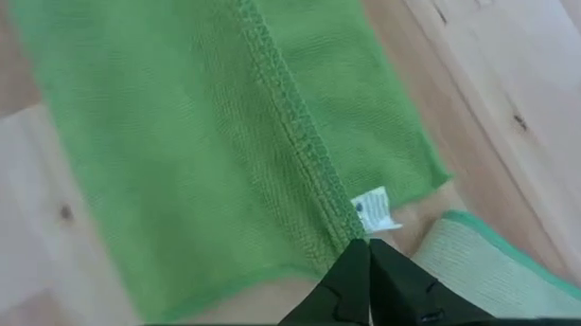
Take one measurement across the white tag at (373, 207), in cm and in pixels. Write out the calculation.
Real size ~ 2.1 cm
Endpoints: (366, 191), (384, 230)
Apparent size = sqrt((384 - 366)**2 + (230 - 191)**2) = 43 px
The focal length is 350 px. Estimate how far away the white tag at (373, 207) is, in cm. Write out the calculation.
Depth = focal length * real size / apparent size = 350 * 2.1 / 43 = 17.1 cm
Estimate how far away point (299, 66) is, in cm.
17.6
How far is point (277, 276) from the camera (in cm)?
15.9
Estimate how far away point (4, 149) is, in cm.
14.5
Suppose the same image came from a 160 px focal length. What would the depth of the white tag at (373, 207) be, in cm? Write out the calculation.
Depth = focal length * real size / apparent size = 160 * 2.1 / 43 = 7.8 cm
